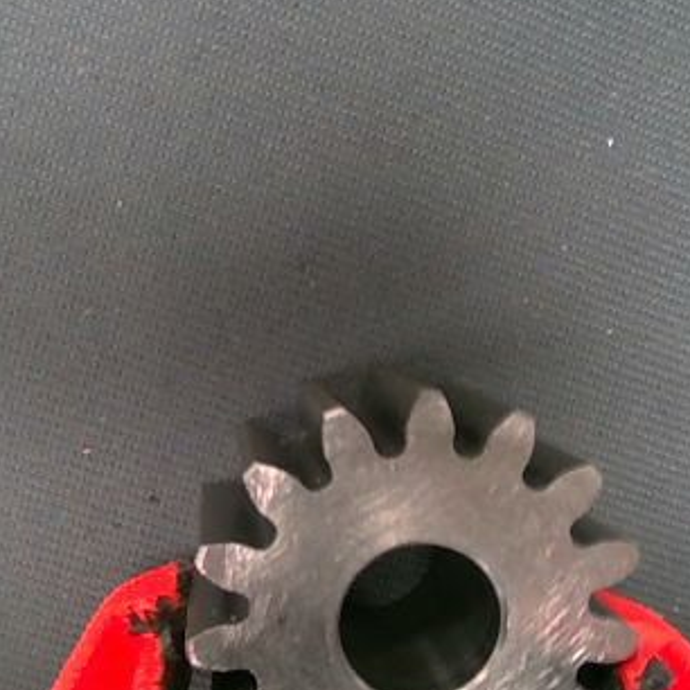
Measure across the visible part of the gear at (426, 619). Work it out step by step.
Physical size ≈ 3.7 cm
Opposite edges: (198, 552), (581, 666)
Apparent size = √((581 - 198)² + (666 - 552)²) = 400 px
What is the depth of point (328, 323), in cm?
9.9
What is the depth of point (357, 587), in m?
0.097
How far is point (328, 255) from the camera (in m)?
0.098
